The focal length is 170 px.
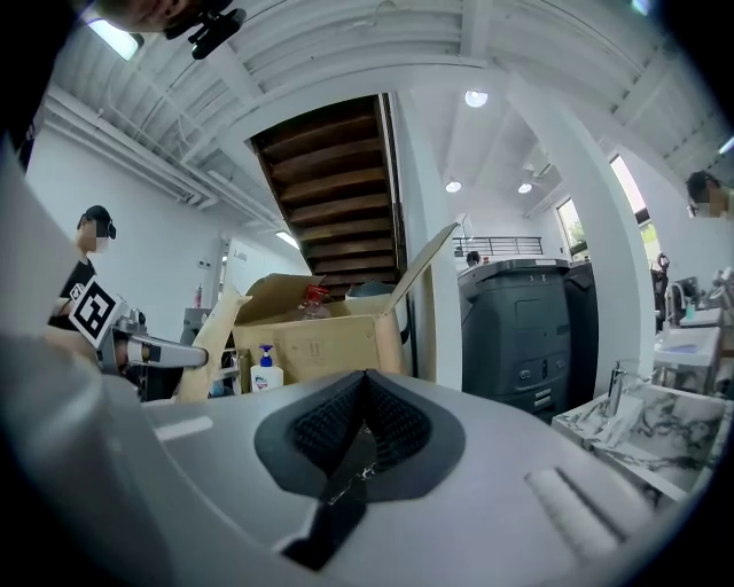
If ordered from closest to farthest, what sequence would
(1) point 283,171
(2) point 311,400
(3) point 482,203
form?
(2) point 311,400
(1) point 283,171
(3) point 482,203

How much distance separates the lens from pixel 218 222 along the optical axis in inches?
81.57

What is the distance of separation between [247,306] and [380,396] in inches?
23.57

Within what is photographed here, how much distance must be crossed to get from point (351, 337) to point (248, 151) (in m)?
2.01

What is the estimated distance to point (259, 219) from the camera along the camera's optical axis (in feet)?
7.85

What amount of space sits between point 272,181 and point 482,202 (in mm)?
6345

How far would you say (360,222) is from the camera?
1.96 metres

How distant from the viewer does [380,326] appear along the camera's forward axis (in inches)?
14.90

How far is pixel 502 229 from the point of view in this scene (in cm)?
490.9

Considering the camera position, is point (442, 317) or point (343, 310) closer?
point (442, 317)

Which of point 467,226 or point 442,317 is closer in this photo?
point 442,317

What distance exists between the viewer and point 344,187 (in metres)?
1.61

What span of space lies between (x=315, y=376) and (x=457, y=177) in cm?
609.6

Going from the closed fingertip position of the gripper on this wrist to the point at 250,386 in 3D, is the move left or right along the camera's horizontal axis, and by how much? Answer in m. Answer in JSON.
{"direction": "left", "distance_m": 0.359}

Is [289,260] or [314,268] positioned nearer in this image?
[314,268]

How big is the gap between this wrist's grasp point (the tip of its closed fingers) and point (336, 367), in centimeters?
32.3

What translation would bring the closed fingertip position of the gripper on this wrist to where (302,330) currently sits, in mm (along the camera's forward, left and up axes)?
(304, 159, -52)

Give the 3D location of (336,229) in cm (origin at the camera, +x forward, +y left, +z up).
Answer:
(200.5, 38.6, 70.9)

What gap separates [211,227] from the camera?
197.4 centimetres

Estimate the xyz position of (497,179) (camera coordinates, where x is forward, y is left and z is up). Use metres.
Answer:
(4.081, -3.951, 3.367)

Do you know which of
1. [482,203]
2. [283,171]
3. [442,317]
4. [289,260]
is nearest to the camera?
[442,317]

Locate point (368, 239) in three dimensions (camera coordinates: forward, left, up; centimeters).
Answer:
(214.8, 0.0, 63.1)

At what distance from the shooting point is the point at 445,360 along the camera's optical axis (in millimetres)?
558

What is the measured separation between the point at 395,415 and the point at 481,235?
6.55 metres

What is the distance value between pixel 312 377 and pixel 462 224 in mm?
6358

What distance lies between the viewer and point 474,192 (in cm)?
497.9

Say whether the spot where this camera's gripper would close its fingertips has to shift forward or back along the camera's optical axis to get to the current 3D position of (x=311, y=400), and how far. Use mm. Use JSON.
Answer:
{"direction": "back", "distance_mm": 41}
